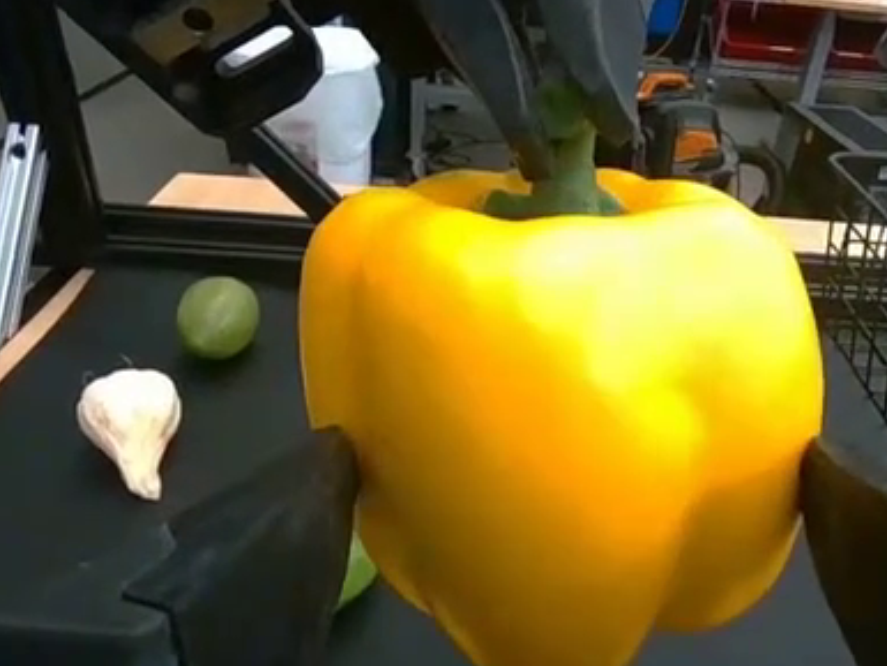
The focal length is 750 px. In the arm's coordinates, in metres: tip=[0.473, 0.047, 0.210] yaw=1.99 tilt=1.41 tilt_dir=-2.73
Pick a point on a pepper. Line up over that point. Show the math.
Pepper: at (556, 399)
Going straight down, the gripper lands at: (587, 462)
Gap right in the image ≈ -0.006 m
Gap up in the image ≈ -0.014 m (measured parallel to the ground, though from here the point appears above the landing spot)
Image right, in the arm's axes = (cos(yaw), sin(yaw)) = (cos(1.99), sin(1.99)) = (-0.407, 0.913)
Image up, in the arm's axes = (-sin(yaw), cos(yaw)) = (-0.913, -0.407)
Move = gap right × image right + gap up × image up = -0.006 × (-0.407, 0.913) + (-0.014) × (-0.913, -0.407) = (0.015, 0.000) m
New position = tip + move = (0.473, 0.047) + (0.015, 0.000) = (0.488, 0.047) m
Length of the move = √(0.015² + 0.000²) = 0.015 m
Lined up to begin with (within 0.02 m)? 0.015 < 0.02, so yes
